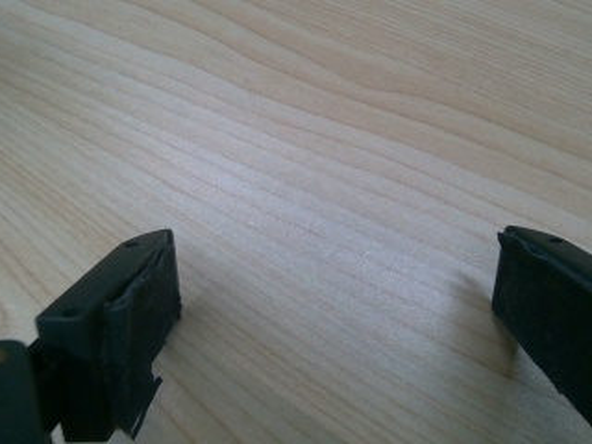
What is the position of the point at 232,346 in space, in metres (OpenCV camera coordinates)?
(-0.016, 0.032, 0.103)

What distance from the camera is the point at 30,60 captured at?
151 millimetres

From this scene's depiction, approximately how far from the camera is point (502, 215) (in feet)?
0.391

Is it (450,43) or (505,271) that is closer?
(505,271)

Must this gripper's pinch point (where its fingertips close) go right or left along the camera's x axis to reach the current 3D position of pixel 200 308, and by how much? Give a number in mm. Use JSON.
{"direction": "left", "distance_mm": 36}

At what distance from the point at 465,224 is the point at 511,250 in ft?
0.119

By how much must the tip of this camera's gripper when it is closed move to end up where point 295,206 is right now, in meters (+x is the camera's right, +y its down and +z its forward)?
(-0.011, -0.011, 0.009)

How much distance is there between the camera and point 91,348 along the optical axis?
59 millimetres

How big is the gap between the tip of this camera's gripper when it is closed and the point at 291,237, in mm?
13

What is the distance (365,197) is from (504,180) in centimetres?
4.4

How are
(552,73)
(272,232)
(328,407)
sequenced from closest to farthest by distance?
(328,407), (272,232), (552,73)

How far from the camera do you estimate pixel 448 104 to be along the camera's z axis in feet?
0.450

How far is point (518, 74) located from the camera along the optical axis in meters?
0.142

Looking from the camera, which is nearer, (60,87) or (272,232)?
(272,232)

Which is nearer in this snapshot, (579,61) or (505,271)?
(505,271)

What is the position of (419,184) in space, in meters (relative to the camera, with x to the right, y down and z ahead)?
(0.038, -0.012, 0.124)

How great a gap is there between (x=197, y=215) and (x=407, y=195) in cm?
6.4

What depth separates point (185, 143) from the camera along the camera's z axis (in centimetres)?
13.2

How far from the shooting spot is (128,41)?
155 millimetres

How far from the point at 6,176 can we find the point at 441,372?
0.461 feet

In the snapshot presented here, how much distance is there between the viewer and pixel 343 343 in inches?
4.08

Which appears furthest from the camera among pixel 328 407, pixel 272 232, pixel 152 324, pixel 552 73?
pixel 552 73

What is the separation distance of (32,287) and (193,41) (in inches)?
4.04

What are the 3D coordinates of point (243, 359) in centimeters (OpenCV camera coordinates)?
(-1.3, 3.5, 10.1)

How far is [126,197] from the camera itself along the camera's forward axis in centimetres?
12.2

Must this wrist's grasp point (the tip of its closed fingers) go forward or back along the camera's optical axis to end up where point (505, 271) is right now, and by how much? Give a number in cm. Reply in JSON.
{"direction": "back", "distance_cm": 2.7}

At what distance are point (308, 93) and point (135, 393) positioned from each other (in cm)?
10.8
